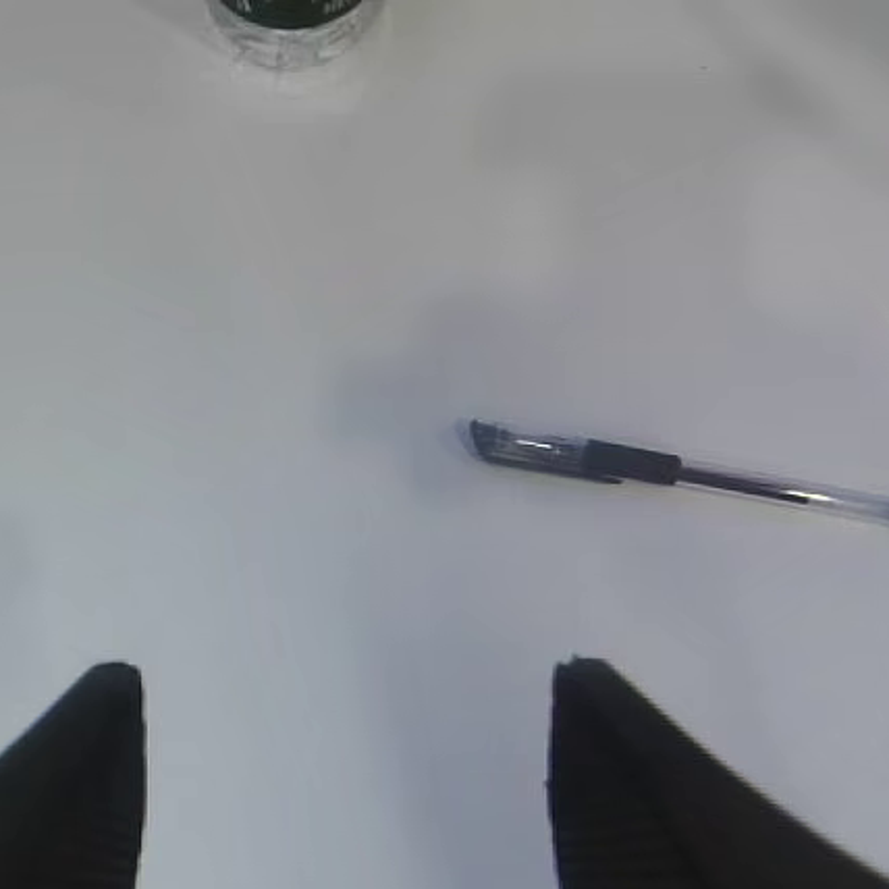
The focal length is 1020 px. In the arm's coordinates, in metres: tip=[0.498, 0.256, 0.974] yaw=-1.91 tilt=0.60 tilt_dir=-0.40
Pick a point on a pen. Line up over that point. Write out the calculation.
Pen: pixel (603, 462)
Spot straight below the gripper: (307, 714)
Error right in the picture ≈ 0.094 m
Error up in the picture ≈ 0.080 m
Picture right, in the arm's axes = (cos(yaw), sin(yaw)) = (cos(-1.91), sin(-1.91)) = (-0.333, -0.943)
Picture up, in the arm's axes = (-sin(yaw), cos(yaw)) = (0.943, -0.333)
Move = error right × picture right + error up × picture up = 0.094 × (-0.333, -0.943) + 0.080 × (0.943, -0.333) = (0.044, -0.115) m
Goal = tip + move = (0.498, 0.256) + (0.044, -0.115) = (0.542, 0.141) m
Distance to move = √(0.044² + (-0.115)²) = 0.123 m
Lined up already (within 0.02 m)? 0.123 ≥ 0.02, so no
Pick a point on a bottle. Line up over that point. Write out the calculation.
Bottle: pixel (316, 40)
Spot straight below the gripper: (307, 714)
Error right in the picture ≈ -0.001 m
Error up in the picture ≈ 0.222 m
Picture right, in the arm's axes = (cos(yaw), sin(yaw)) = (cos(-1.91), sin(-1.91)) = (-0.333, -0.943)
Picture up, in the arm's axes = (-sin(yaw), cos(yaw)) = (0.943, -0.333)
Move = error right × picture right + error up × picture up = -0.001 × (-0.333, -0.943) + 0.222 × (0.943, -0.333) = (0.210, -0.073) m
Goal = tip + move = (0.498, 0.256) + (0.210, -0.073) = (0.708, 0.183) m
Distance to move = √(0.210² + (-0.073)²) = 0.222 m
Lined up already (within 0.02 m)? 0.222 ≥ 0.02, so no
